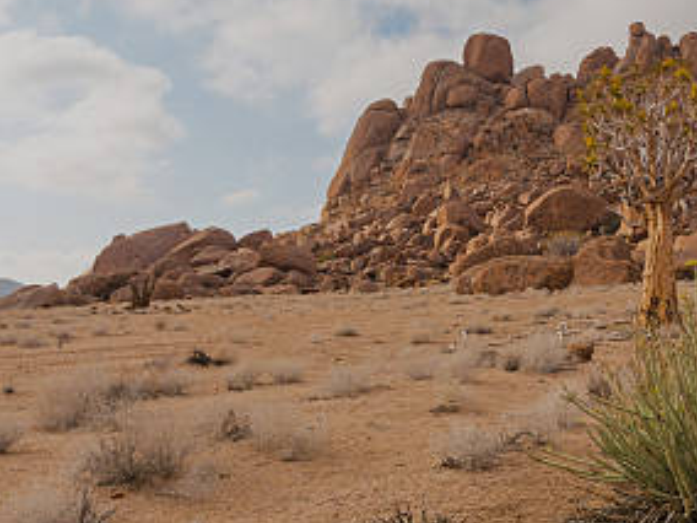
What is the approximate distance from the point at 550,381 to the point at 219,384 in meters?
4.15

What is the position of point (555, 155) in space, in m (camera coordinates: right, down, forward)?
(14.63, -7.40, 52.73)

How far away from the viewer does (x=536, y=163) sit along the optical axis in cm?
5278

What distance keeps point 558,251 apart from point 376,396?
24170 mm

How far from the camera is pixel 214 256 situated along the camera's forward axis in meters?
46.9

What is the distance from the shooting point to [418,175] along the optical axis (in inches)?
2295

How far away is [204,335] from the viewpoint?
58.7 feet

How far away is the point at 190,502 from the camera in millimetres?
5401

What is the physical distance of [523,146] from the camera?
5476 centimetres

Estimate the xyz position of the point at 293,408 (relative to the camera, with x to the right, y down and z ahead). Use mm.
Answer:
(-491, 1406, 7970)

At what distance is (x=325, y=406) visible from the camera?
8.31m

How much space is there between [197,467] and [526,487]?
2.24 meters

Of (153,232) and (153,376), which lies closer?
(153,376)

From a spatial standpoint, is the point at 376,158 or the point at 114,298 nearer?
the point at 114,298

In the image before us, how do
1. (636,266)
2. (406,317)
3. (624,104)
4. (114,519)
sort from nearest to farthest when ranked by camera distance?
1. (114,519)
2. (624,104)
3. (406,317)
4. (636,266)

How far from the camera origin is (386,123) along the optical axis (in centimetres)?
6669

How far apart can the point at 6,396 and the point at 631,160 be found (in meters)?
8.55

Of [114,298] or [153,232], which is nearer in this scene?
[114,298]

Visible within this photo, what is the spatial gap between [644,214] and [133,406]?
7.31 meters

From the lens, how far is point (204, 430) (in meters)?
7.04

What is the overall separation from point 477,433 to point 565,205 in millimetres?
33947

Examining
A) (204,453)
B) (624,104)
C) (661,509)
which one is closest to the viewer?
(661,509)

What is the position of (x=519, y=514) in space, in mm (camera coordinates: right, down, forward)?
(978, 1415, 4470)
